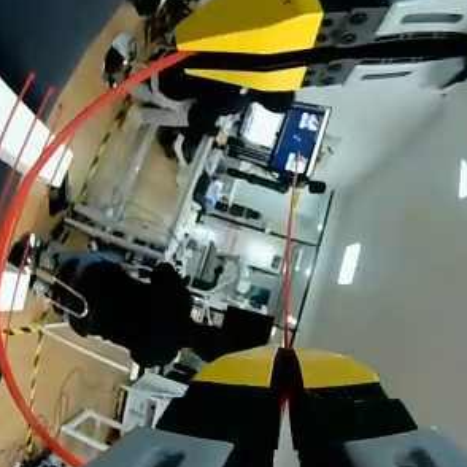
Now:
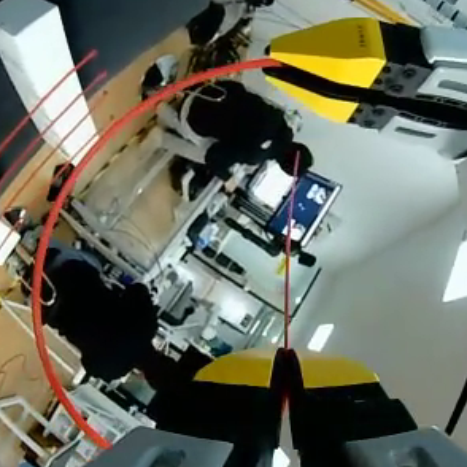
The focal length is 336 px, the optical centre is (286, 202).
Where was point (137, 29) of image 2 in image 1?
[73, 28]
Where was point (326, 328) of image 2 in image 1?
[354, 248]
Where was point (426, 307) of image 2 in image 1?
[443, 207]
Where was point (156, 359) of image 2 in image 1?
[199, 332]
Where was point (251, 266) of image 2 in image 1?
[265, 207]
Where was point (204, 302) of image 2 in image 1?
[230, 257]
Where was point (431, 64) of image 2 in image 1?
[385, 0]
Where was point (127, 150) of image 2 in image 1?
[111, 137]
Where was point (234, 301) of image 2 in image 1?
[259, 246]
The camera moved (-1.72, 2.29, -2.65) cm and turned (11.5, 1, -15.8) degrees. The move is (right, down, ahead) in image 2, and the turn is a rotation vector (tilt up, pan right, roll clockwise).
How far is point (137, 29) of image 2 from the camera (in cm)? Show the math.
Match in image 1: (73, 28)
Lens distortion: too large to triangulate
Estimated depth ≈ 54.3 cm
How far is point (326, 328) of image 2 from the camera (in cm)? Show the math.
Match in image 1: (354, 248)
Lens distortion: too large to triangulate
Estimated depth ≈ 469.2 cm
